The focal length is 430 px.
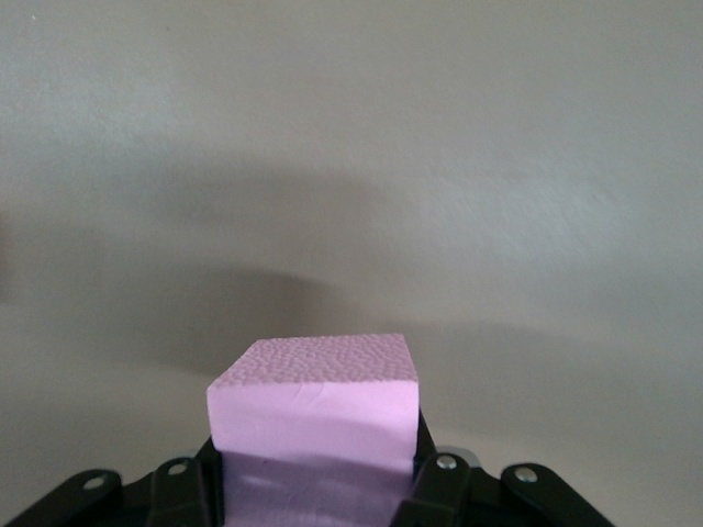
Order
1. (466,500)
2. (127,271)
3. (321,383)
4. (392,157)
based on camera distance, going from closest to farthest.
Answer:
(466,500)
(321,383)
(392,157)
(127,271)

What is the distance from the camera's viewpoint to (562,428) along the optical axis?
0.889 ft

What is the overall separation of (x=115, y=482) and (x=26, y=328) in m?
0.235

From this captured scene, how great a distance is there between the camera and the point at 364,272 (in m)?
0.261

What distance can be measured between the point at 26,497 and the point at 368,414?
324 mm

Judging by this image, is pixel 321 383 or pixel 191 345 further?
pixel 191 345

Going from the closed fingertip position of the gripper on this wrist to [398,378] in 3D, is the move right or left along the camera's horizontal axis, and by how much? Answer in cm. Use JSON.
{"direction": "right", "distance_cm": 2.3}

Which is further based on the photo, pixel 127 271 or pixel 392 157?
pixel 127 271

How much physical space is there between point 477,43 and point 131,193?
0.730 ft

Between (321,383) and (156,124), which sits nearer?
(321,383)

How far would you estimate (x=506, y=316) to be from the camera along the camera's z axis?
0.855ft

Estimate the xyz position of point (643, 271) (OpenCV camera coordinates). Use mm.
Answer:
(173, 4, 252)

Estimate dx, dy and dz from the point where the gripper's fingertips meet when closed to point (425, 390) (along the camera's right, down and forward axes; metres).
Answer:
(0.056, 0.020, 0.108)

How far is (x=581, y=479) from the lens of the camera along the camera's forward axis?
276mm

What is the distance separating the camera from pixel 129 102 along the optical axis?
25.1 cm

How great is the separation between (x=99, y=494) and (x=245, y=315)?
17.1 centimetres

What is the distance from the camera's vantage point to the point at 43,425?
290mm

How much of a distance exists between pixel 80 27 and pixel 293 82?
0.423 feet

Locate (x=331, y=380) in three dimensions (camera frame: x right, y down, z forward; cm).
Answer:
(-0.7, 3.3, 12.1)

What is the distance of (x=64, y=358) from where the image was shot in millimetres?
281

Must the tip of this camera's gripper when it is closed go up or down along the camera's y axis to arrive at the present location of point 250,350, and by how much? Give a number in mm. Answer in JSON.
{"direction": "up", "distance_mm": 28}

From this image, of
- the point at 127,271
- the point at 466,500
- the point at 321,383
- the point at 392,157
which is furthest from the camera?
the point at 127,271

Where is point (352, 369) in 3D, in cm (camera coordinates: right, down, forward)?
(-0.1, 3.2, 13.1)

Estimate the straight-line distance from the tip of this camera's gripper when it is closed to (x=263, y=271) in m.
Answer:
0.124

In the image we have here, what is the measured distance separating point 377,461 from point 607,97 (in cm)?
23.4

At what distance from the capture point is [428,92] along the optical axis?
0.792 feet

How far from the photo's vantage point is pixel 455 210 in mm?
252
